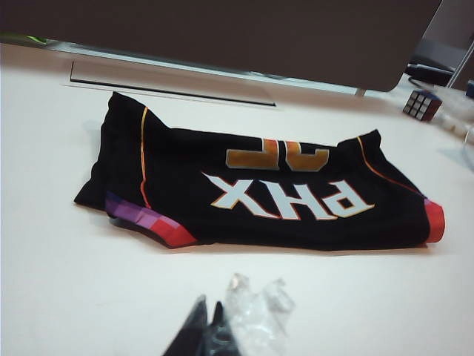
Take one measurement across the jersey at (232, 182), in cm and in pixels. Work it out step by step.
True size ≈ 42.1 cm
Endpoints: (96, 163), (444, 213)
Apparent size = √((444 - 96)² + (213 - 163)²) = 352 px
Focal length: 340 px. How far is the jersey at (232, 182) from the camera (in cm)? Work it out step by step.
Distance from the camera = focal length × true size / apparent size = 340 × 42.1 / 352 = 40.7 cm
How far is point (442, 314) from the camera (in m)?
0.33
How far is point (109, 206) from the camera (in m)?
0.30
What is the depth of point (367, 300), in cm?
32.0
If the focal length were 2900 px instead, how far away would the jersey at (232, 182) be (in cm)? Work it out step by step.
Distance from the camera = focal length × true size / apparent size = 2900 × 42.1 / 352 = 346.8 cm
